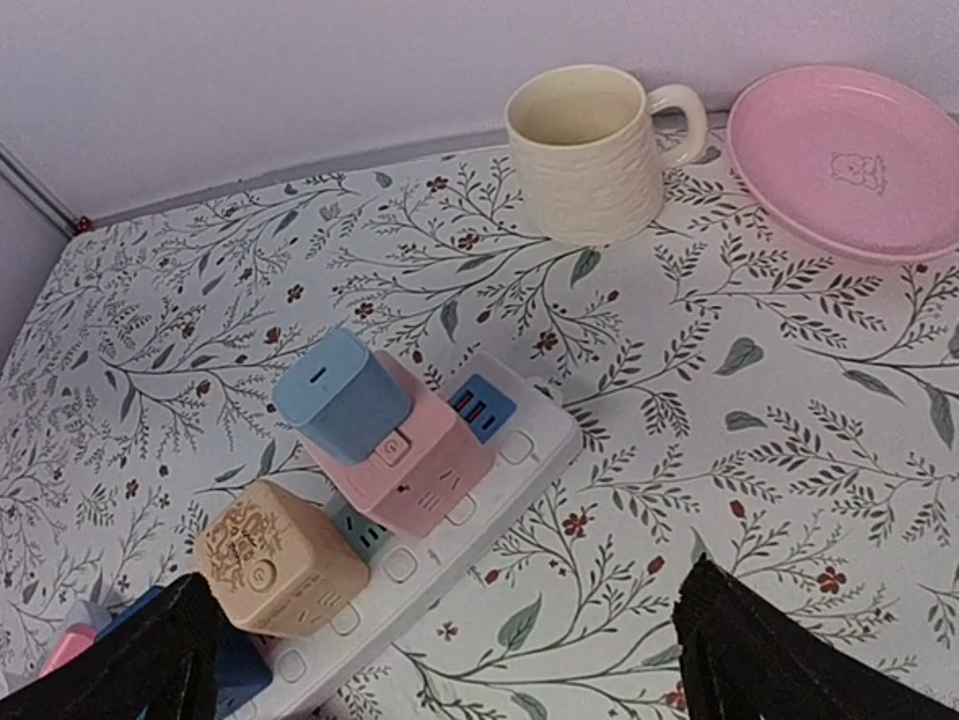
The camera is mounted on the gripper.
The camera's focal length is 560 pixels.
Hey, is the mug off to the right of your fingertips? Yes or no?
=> yes
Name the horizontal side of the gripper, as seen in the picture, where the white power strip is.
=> right
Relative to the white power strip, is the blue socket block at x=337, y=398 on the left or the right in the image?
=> left
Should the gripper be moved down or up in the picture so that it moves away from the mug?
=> down
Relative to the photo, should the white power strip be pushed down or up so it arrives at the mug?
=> up
